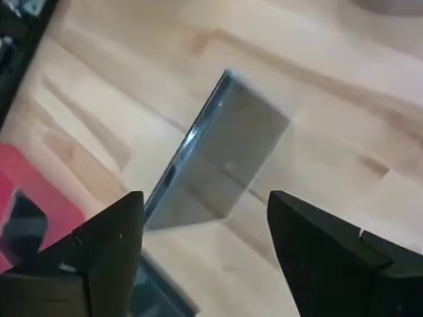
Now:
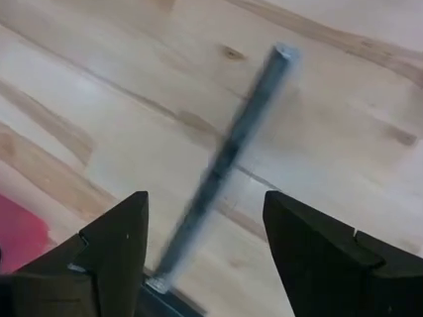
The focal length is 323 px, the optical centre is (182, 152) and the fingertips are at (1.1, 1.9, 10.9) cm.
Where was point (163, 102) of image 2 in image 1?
[184, 124]
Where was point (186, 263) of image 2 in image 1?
[187, 262]
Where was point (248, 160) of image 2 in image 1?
[244, 176]
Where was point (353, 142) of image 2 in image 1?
[333, 168]
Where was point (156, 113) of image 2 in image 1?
[178, 132]
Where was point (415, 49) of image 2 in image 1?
[388, 93]
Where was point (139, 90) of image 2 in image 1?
[168, 114]
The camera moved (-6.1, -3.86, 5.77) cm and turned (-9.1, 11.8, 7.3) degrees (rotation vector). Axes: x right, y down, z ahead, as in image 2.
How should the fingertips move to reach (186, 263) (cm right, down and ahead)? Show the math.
Match in image 1: (187, 262)
Lens distortion: small
Without the rotation = (187, 262) rotated by (9.1, -11.8, -7.3) degrees = (131, 211)
Parallax in x = 131 - 186 = -55 px
Pixels from centre = 131 - 182 = -51 px
Depth = (focal length * move right - pixels from centre * move ahead) / parallax = (323 * (-6.1) - (-51) * 5.77) / (-55) = (-1970.3 - (-294.27)) / (-55) = -1676.03 / (-55) = 30.5 cm
Right of the camera = (x - centre x) * depth / focal length = (186 - 182) * 30.5 / 323 = 0.4 cm
Down from the camera = (y - centre y) * depth / focal length = (263 - 152) * 30.5 / 323 = 10.5 cm
Offset = (right, down, depth) - fingertips = (0.4, 10.5, 30.5) - (1.1, 1.9, 10.9) = (-0.7, 8.6, 19.6) cm
If I closed now, would that point be between the fingertips? no
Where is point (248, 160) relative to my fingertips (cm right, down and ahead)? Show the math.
Match in image 1: (244, 176)
Lens distortion: small
Without the rotation = (244, 176) rotated by (9.1, -11.8, -7.3) degrees = (176, 121)
Parallax in x = 176 - 248 = -72 px
Pixels from centre = 176 - 182 = -6 px
Depth = (focal length * move right - pixels from centre * move ahead) / parallax = (323 * (-6.1) - (-6) * 5.77) / (-72) = (-1970.3 - (-34.62)) / (-72) = -1935.68 / (-72) = 26.9 cm
Right of the camera = (x - centre x) * depth / focal length = (248 - 182) * 26.9 / 323 = 5.5 cm
Down from the camera = (y - centre y) * depth / focal length = (160 - 152) * 26.9 / 323 = 0.7 cm
Offset = (right, down, depth) - fingertips = (5.5, 0.7, 26.9) - (1.1, 1.9, 10.9) = (4.4, -1.2, 16.0) cm
If I closed now, would that point be between the fingertips? no
